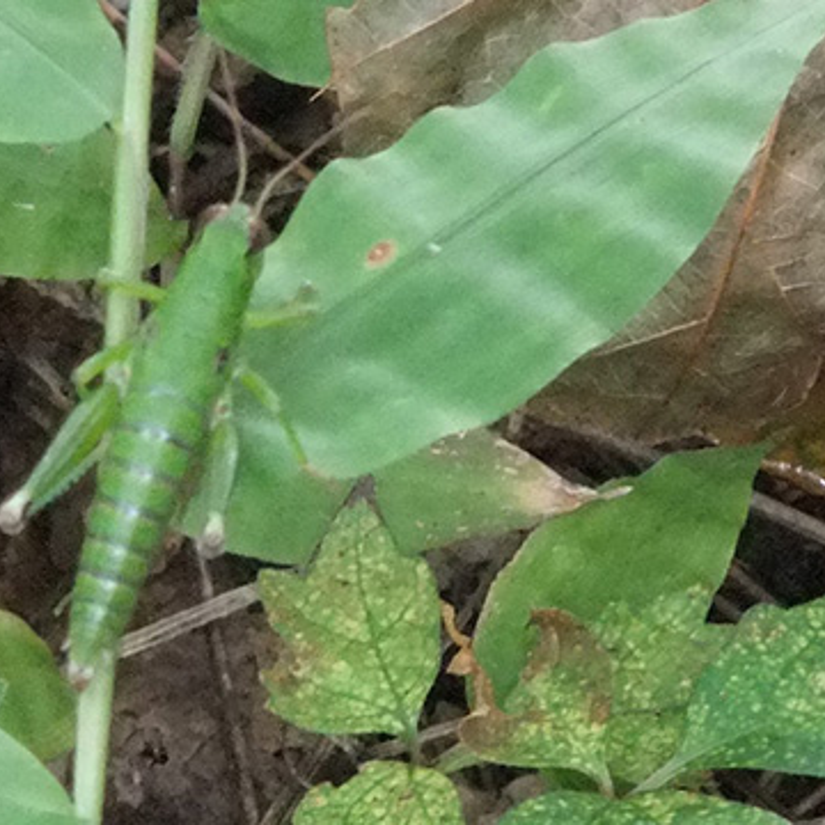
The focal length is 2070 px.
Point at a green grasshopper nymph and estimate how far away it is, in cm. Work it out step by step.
Location: (161, 427)
Edges: (69, 679), (349, 120)
Apparent size = sqrt((349 - 69)^2 + (679 - 120)^2) = 625 px
True size ≈ 3.5 cm
Depth = focal length * true size / apparent size = 2070 * 3.5 / 625 = 11.6 cm
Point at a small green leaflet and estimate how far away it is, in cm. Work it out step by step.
Location: (354, 633)
Edges: (347, 732), (365, 505)
Apparent size = sqrt((365 - 347)^2 + (732 - 505)^2) = 228 px
True size ≈ 1.3 cm
Depth = focal length * true size / apparent size = 2070 * 1.3 / 228 = 11.8 cm
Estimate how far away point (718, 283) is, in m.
0.125
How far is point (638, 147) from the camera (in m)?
0.110
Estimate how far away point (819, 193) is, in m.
0.124
